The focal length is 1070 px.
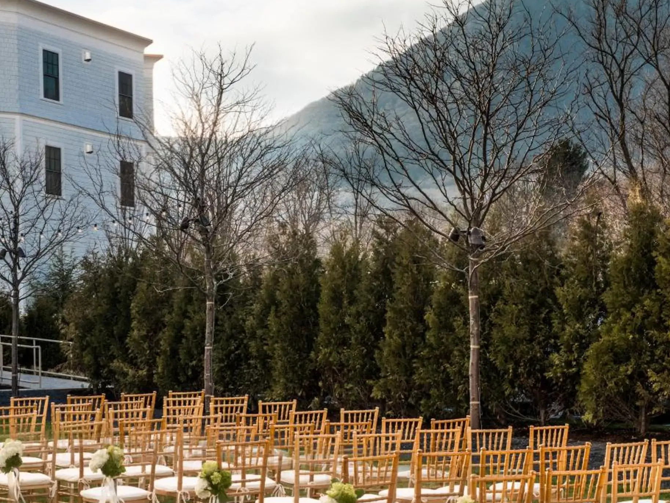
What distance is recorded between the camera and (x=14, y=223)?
21.7 meters

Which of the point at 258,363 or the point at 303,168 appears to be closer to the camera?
the point at 258,363

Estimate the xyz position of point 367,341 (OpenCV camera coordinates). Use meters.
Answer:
(0.53, 1.49, 17.68)

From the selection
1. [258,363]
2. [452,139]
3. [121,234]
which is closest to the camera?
[452,139]

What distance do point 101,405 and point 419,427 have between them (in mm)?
4336

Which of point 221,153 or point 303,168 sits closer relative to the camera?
point 221,153

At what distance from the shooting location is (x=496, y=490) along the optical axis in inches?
328

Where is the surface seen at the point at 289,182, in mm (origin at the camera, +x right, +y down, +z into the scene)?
(-887, -1339, 20940)

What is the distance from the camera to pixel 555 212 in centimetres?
1349

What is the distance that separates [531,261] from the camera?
1585 cm

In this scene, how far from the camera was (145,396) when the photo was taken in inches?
555

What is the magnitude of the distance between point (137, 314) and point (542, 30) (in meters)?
10.4

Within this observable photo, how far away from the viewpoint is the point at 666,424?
1651 cm

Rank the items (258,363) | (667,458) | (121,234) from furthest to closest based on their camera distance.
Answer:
(121,234) > (258,363) > (667,458)

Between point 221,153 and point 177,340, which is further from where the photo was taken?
point 177,340

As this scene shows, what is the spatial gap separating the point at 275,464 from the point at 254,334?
932 centimetres

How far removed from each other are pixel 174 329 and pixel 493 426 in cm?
739

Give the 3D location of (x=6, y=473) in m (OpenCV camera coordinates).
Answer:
(-3.08, 2.08, 9.99)

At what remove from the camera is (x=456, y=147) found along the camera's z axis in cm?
1347

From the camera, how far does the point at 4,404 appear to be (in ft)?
74.7

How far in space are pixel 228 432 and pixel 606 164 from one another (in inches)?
1031

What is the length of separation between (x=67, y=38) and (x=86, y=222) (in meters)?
5.87

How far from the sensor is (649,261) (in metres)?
14.8
